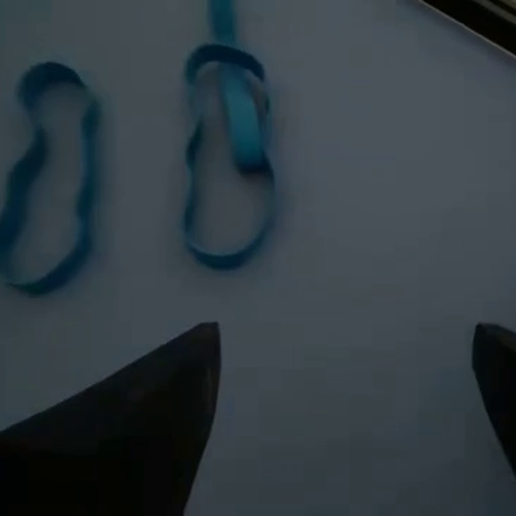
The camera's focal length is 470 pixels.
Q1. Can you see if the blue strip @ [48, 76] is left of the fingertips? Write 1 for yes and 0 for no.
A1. 1

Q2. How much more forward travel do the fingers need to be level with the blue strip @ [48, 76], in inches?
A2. 8.8 in

